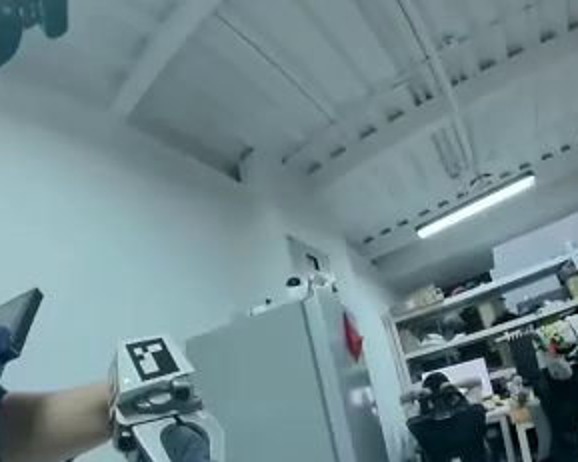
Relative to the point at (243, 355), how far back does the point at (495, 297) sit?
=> The depth of the point at (495, 297) minus the depth of the point at (243, 355) comes out to 1.86m.
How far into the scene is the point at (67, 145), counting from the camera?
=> Measured from the camera, the point at (67, 145) is 1.22m away.
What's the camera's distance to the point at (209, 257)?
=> From the lens, the point at (209, 257) is about 1.54m away.
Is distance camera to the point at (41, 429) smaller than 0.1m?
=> no
